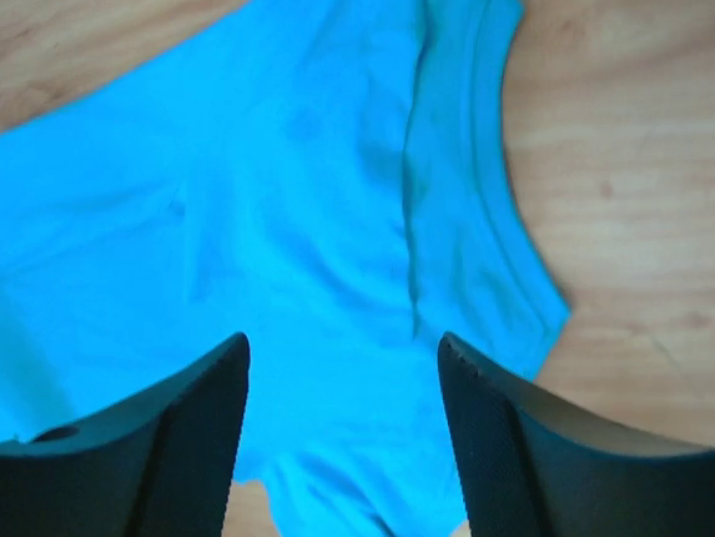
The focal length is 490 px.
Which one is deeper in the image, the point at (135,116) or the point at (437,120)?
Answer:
The point at (135,116)
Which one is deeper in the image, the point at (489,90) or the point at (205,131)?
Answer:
The point at (205,131)
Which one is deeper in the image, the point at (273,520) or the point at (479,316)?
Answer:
The point at (273,520)
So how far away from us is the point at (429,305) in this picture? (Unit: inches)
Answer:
Approximately 11.6 in
